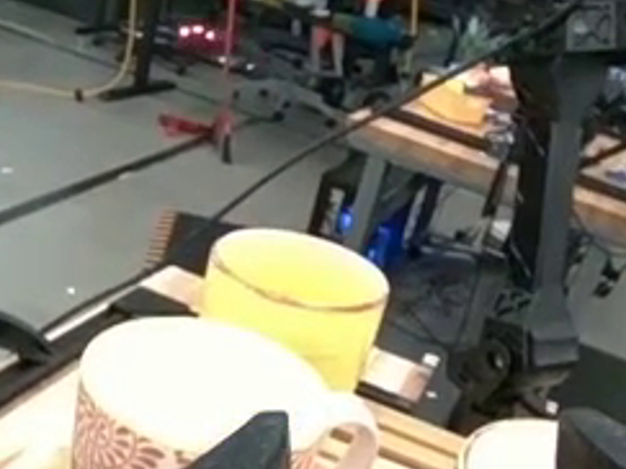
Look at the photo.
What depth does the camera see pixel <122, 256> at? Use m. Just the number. 3.2
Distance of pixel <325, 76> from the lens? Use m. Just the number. 5.4
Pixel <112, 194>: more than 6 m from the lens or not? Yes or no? no
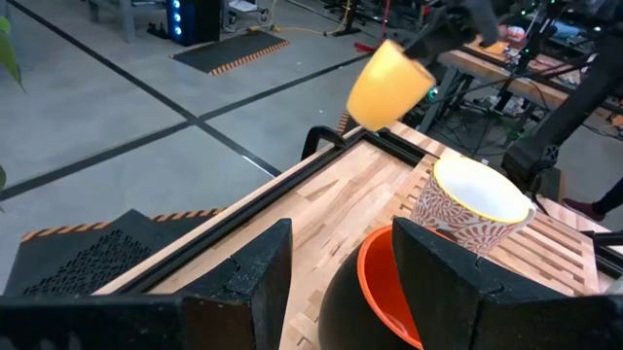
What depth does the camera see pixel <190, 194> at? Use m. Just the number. 1.7
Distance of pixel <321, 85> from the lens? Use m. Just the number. 3.4
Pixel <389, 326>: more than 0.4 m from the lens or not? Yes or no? no
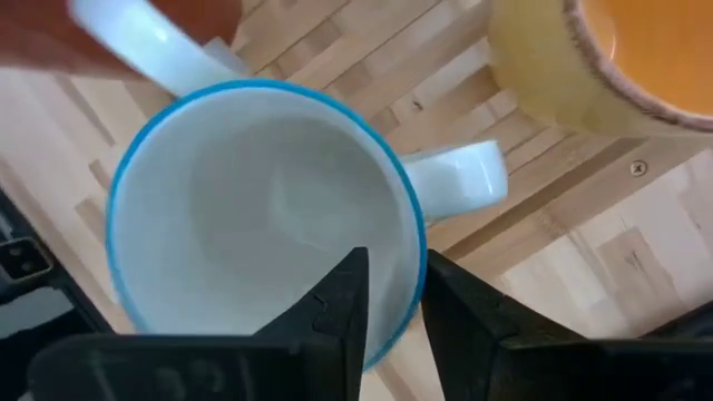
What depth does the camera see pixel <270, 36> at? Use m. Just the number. 0.3
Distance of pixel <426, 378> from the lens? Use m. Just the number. 0.4
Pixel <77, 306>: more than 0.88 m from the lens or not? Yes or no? no
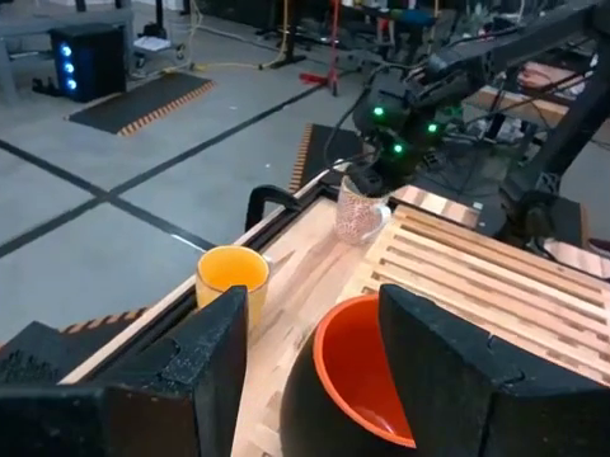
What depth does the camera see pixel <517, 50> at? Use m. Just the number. 0.6
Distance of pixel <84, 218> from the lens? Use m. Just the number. 2.1
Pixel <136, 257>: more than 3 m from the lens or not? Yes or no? no
